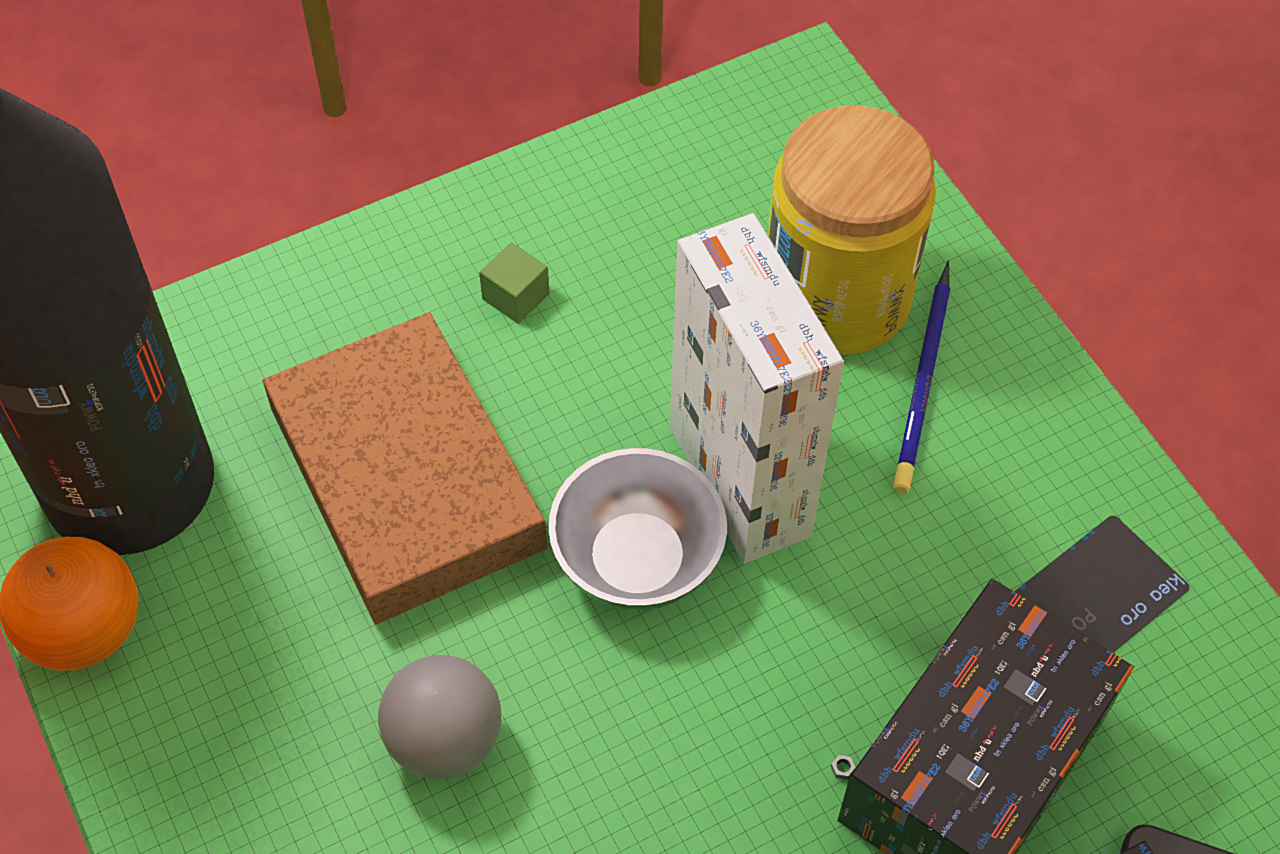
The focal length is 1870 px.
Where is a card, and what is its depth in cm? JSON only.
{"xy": [1106, 585], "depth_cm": 93.1}
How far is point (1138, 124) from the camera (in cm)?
223.1
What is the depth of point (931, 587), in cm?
93.0
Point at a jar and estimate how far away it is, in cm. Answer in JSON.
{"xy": [854, 220], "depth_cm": 90.4}
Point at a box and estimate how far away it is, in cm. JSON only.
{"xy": [751, 384], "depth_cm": 81.3}
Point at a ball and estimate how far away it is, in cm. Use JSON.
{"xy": [439, 717], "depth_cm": 83.4}
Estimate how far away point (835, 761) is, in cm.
87.7
